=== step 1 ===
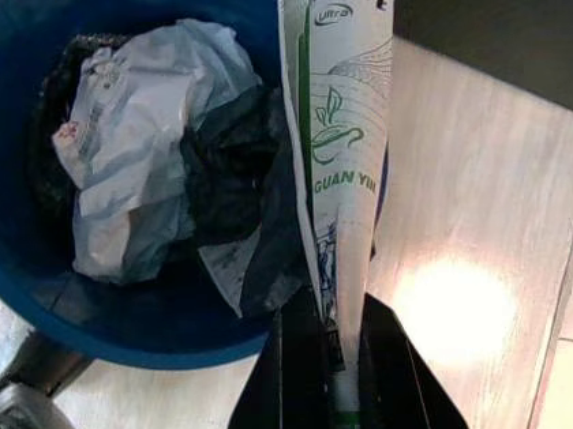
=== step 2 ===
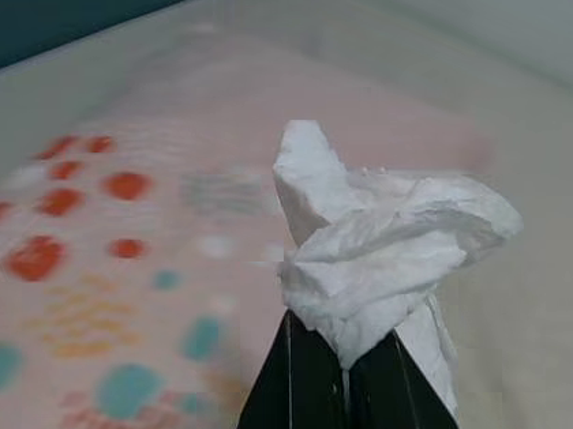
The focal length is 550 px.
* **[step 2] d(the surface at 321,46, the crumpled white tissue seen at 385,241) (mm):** 806
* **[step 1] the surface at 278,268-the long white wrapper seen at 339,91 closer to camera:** long white wrapper seen at 339,91
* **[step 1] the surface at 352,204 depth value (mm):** 88
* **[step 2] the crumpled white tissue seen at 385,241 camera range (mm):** 91
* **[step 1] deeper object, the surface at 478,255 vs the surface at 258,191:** surface at 478,255
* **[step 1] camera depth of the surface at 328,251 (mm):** 85
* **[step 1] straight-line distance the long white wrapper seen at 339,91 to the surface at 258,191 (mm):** 367
